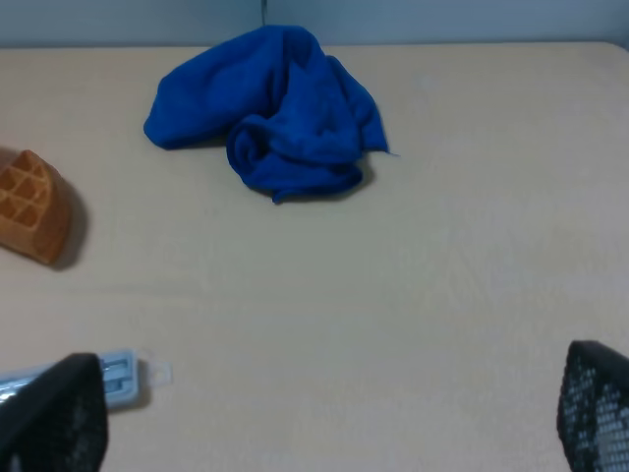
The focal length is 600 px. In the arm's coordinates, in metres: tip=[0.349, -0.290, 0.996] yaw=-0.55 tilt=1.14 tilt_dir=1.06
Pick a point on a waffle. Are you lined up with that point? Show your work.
Waffle: pixel (32, 206)
Spot straight below the gripper: below the picture
Gap right in the picture ≈ -0.223 m
Gap up in the picture ≈ 0.270 m
Picture right, in the arm's axes = (cos(yaw), sin(yaw)) = (cos(-0.55), sin(-0.55)) = (0.853, -0.523)
Picture up, in the arm's axes = (-sin(yaw), cos(yaw)) = (0.523, 0.853)
Move = gap right * picture right + gap up * picture up = -0.223 * (0.853, -0.523) + 0.270 * (0.523, 0.853) = (-0.049, 0.347) m
Goal = tip + move = (0.349, -0.290) + (-0.049, 0.347) = (0.300, 0.057) m
Length of the move = sqrt((-0.049)^2 + 0.347^2) = 0.350 m
Lined up (within 0.02 m)? 0.350 >= 0.02, so no
